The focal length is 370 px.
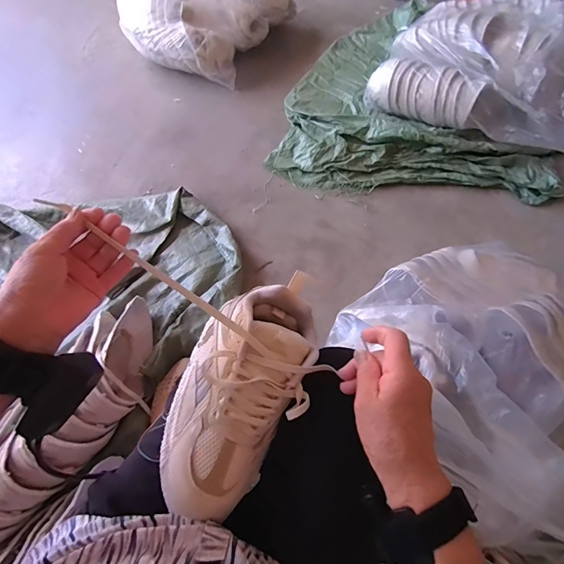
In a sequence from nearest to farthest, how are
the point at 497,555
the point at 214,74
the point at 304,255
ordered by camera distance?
1. the point at 497,555
2. the point at 304,255
3. the point at 214,74

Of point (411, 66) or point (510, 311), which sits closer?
point (510, 311)

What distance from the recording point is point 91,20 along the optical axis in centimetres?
132.2

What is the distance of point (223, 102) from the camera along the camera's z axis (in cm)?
116.7

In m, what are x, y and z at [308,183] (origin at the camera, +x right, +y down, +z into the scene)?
(0.076, -0.278, 1.016)

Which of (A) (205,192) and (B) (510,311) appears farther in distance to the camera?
(A) (205,192)

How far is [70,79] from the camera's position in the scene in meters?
1.168

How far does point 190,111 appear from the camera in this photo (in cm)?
115.7

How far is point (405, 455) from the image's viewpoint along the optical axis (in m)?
0.276

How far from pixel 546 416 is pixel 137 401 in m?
0.785

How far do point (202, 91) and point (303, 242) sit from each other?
2.168 ft

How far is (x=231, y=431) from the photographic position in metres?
0.367

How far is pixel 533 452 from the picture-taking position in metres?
0.614

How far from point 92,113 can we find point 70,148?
13.7cm

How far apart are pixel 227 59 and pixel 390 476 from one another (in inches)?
48.11

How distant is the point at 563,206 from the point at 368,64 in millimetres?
747

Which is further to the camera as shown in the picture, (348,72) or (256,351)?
(348,72)

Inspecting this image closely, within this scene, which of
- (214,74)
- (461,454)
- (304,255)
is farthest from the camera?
(214,74)

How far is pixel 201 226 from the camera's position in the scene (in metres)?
0.967

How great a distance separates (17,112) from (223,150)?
0.661m

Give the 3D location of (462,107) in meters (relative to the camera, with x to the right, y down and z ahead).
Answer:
(0.489, -0.473, 0.958)

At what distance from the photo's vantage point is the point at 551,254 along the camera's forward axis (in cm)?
91.8

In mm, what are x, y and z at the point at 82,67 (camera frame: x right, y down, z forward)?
(-661, -715, 1218)
